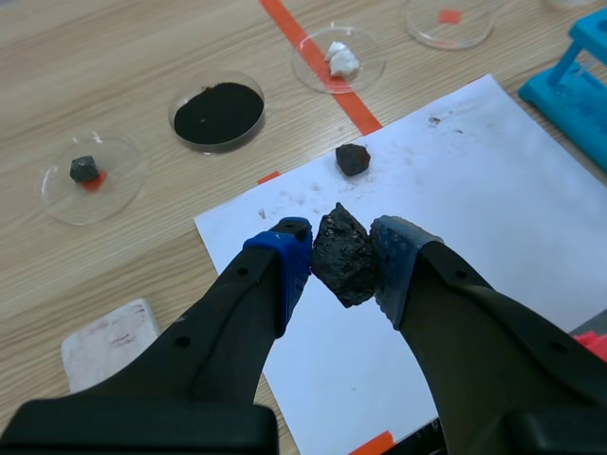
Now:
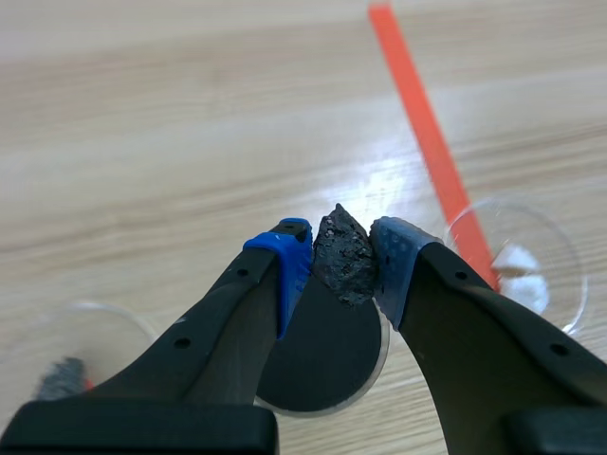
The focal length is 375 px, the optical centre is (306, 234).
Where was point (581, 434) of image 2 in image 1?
on the gripper
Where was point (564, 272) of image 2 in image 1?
[369, 53]
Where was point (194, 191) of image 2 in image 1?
[139, 73]
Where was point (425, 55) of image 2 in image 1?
out of view
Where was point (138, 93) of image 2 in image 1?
[92, 37]
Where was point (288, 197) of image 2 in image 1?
[195, 61]
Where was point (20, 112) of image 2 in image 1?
[22, 64]
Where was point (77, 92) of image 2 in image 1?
[54, 46]
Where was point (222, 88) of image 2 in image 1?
[143, 21]
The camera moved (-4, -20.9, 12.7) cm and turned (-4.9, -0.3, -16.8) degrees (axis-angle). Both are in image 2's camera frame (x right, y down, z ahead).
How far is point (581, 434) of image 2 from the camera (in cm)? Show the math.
Match in image 1: it moves with the camera, so can't triangulate
Estimated depth ≈ 5.3 cm
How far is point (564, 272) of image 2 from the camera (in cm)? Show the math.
Match in image 1: (369, 53)
Lens distortion: small
Without the rotation = (369, 53) rotated by (4.9, 0.3, 16.8) degrees = (431, 40)
Disparity in y = 40 - 272 = -232 px
Pixels from centre = 40 - 234 = -194 px
Depth = (focal length · move down - pixels from centre · move ahead) / disparity = (375 · (-20.9) - (-194) · 12.7) / (-232) = (-7837.5 - (-2463.8)) / (-232) = -5373.7 / (-232) = 23.2 cm
